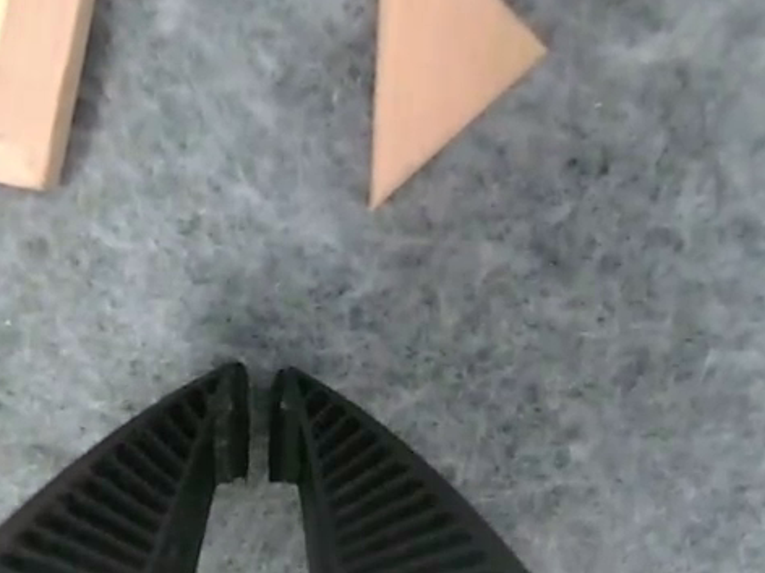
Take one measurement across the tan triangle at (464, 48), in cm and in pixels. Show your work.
True span ≈ 2.5 cm
Endpoints: (376, 44), (546, 53)
Span in pixels = sqrt((546 - 376)^2 + (53 - 44)^2) = 170 px
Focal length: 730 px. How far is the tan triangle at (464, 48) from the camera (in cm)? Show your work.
Depth = focal length * true span / span in pixels = 730 * 2.5 / 170 = 10.7 cm
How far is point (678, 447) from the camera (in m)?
0.133
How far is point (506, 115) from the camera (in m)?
0.121
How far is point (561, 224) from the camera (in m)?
0.125
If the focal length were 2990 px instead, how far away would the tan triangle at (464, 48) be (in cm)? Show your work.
Depth = focal length * true span / span in pixels = 2990 * 2.5 / 170 = 44.0 cm
